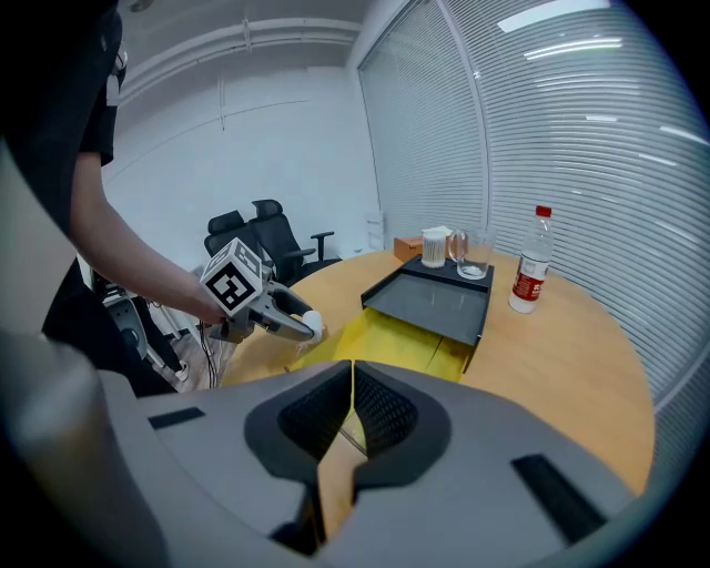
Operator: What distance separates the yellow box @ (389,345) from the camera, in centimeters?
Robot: 28.2 cm
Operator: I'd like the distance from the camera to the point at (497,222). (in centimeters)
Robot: 63.1 cm
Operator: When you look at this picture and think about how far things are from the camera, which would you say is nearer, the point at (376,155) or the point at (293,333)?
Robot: the point at (293,333)
